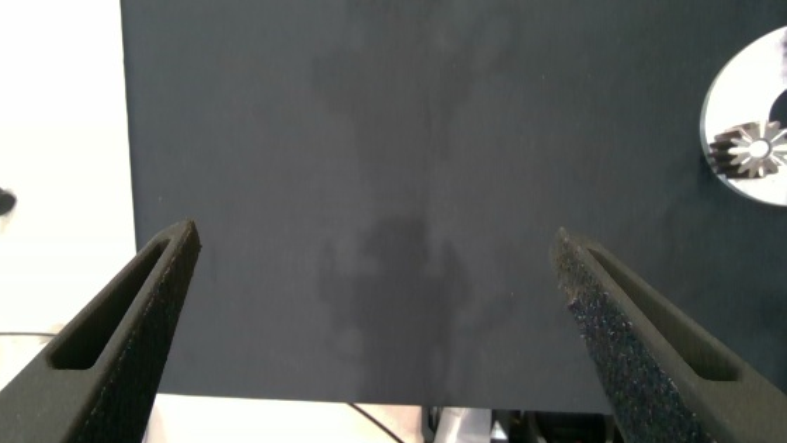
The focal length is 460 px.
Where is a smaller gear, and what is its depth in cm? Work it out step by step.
Position in the image: (748, 153)
Opposite edges: (748, 124), (748, 177)
Size in pixels = 177 - 124 = 53 px
Real size ≈ 4.2 cm
Distance from the camera = focal length · real size / size in pixels = 460 · 4.2 / 53 = 36.5 cm
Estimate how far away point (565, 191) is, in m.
0.406
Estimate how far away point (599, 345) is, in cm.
10.2
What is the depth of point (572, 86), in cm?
39.7
